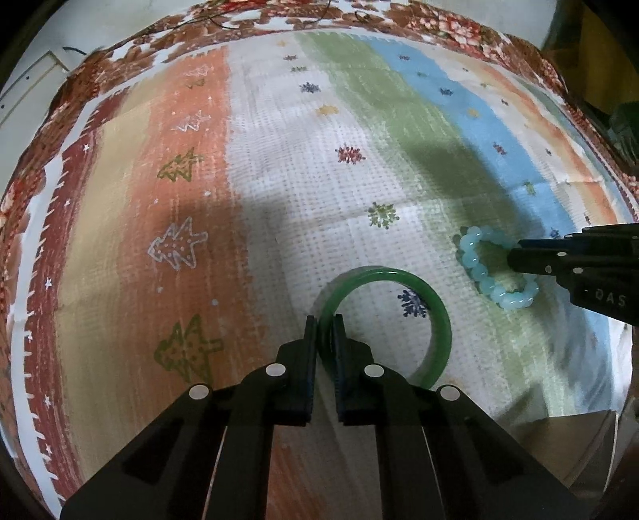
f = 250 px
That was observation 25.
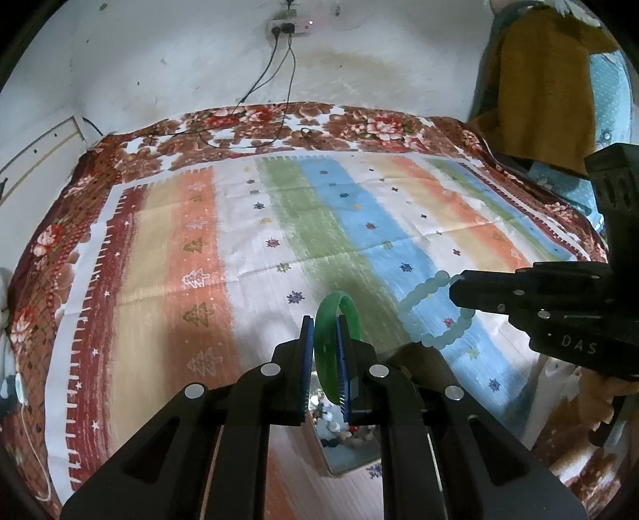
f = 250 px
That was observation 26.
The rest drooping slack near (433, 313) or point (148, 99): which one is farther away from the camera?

point (148, 99)

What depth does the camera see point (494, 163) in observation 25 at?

roughly 194 mm

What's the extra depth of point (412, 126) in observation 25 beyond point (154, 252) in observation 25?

roughly 66 mm

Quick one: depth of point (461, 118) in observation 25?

roughly 219 mm

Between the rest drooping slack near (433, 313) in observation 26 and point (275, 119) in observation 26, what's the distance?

roughly 897 mm

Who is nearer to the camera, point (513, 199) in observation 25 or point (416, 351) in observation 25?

point (416, 351) in observation 25

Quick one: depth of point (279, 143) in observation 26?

roughly 738 mm

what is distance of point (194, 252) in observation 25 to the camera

roughly 137 mm

